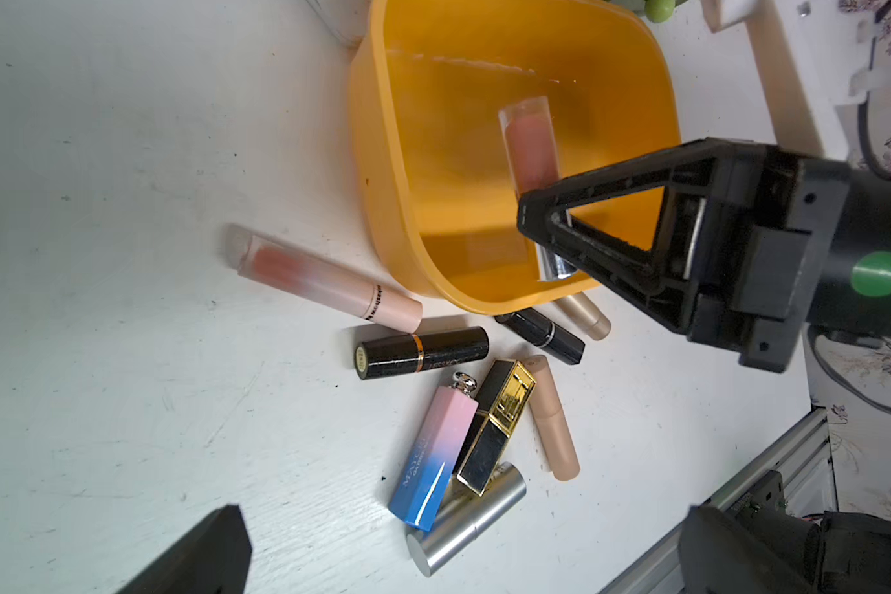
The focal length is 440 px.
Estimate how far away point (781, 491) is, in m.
0.53
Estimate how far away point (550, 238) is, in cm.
18.3
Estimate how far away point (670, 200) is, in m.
0.16
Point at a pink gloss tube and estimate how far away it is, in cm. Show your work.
Pixel: (275, 265)
Edge pixels: (245, 253), (421, 317)
Apparent size = √((421 − 245)² + (317 − 253)²) = 187 px
Actual size ≈ 9.0 cm
Depth = focal length × actual size / apparent size = 440 × 9.0 / 187 = 21.2 cm
